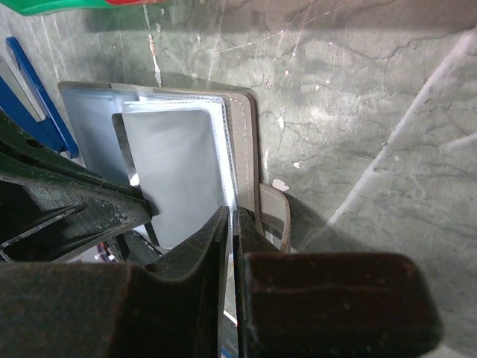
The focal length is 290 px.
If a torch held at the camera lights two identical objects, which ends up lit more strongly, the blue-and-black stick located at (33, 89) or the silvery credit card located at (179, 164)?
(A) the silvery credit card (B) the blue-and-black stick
(A)
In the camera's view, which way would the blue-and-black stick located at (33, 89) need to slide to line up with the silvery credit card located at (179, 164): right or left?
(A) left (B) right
(B)
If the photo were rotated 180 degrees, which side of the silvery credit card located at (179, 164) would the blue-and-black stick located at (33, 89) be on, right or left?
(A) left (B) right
(B)
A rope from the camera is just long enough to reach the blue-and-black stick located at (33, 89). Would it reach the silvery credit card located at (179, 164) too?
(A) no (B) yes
(B)
